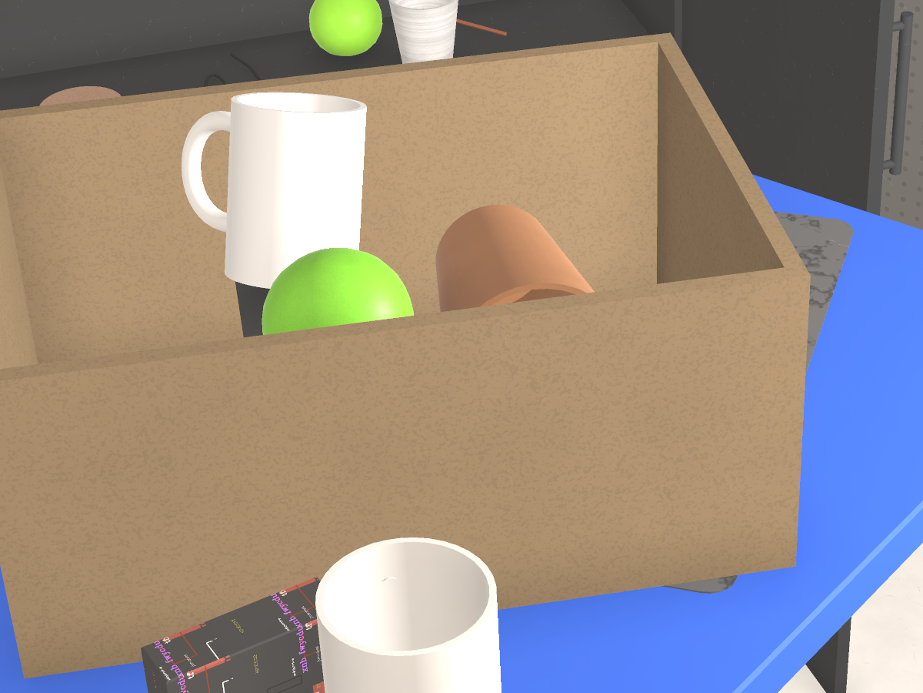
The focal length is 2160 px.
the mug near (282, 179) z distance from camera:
41.8 inches
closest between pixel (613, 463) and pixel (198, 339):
Pixel (613, 463)
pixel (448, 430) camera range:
39.1 inches
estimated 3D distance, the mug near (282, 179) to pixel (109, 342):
8.7 inches
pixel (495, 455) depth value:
39.6 inches
